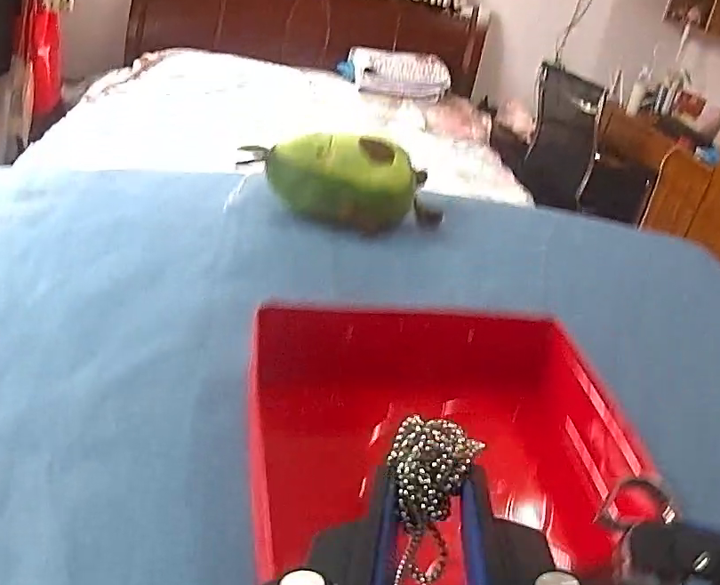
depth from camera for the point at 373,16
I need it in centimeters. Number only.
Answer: 252.2
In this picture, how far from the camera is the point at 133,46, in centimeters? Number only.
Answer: 241.2
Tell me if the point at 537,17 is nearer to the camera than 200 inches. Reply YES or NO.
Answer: YES
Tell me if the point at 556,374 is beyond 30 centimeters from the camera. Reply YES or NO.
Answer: YES
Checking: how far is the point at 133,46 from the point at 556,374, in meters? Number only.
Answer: 2.726
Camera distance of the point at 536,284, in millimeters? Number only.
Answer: 619
